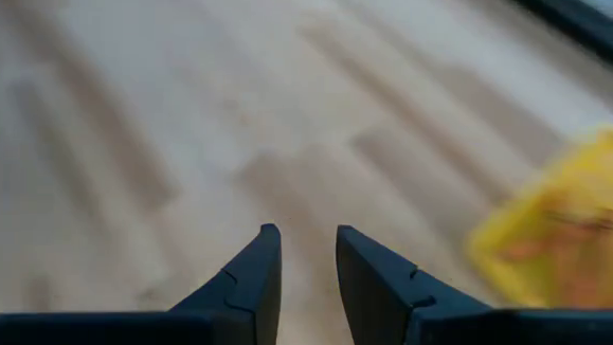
- remaining stroke from the gripper tips to the yellow tray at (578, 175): 12.2 centimetres
- L/R of the yellow tray w.r.t. gripper: right
